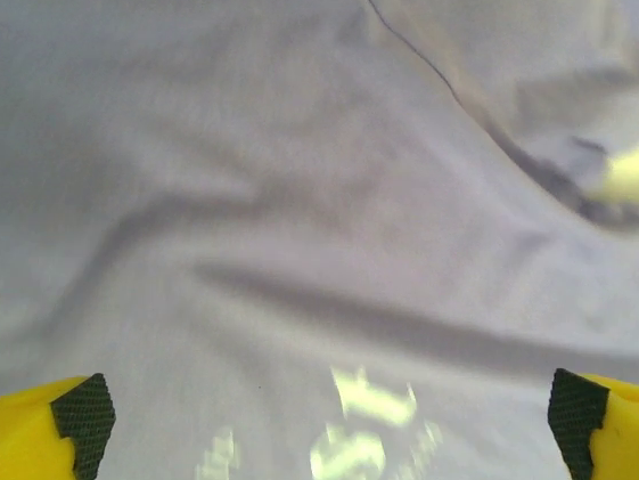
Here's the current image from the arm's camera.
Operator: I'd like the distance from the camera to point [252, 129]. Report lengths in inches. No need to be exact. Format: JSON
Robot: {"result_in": 5}
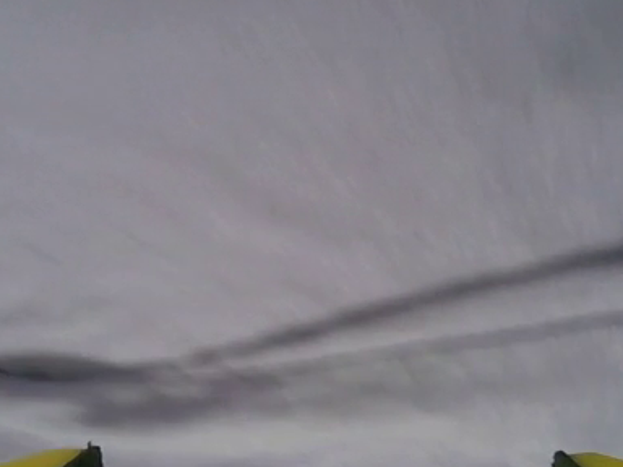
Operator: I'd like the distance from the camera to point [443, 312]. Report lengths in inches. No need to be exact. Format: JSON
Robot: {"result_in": 7}
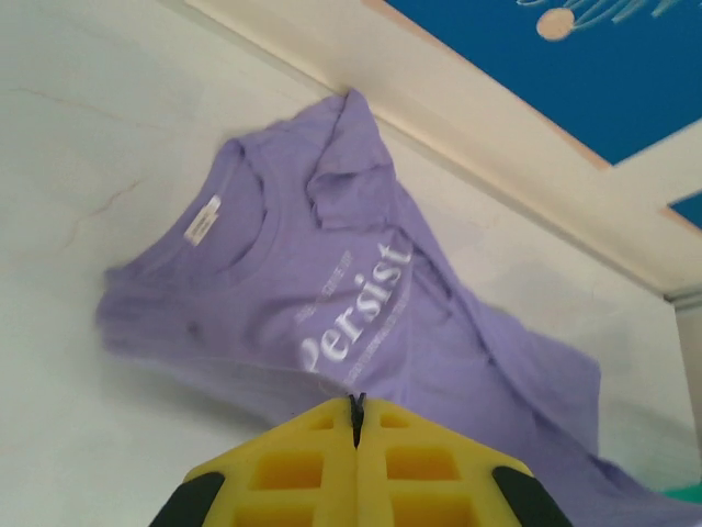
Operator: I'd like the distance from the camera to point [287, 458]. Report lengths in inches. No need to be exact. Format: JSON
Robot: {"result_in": 3}
